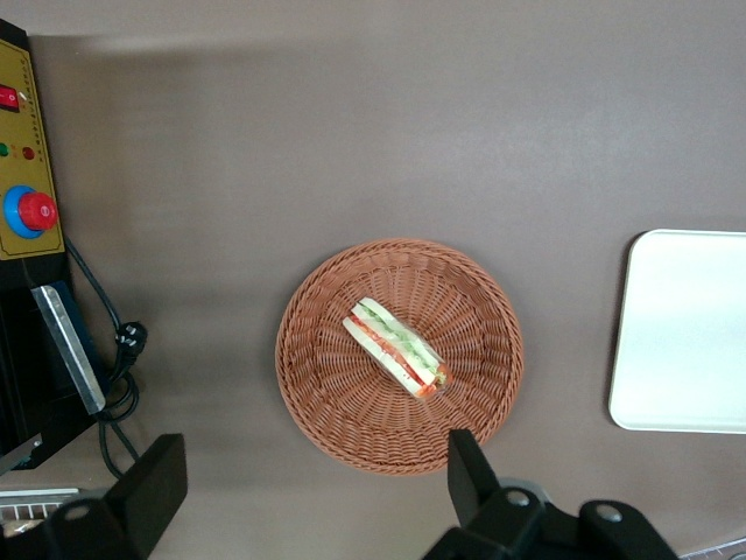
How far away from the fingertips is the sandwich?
32.6 cm
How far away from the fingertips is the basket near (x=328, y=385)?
43.3 cm
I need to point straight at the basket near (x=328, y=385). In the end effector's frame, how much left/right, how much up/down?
4.8 cm left / 14.5 cm down
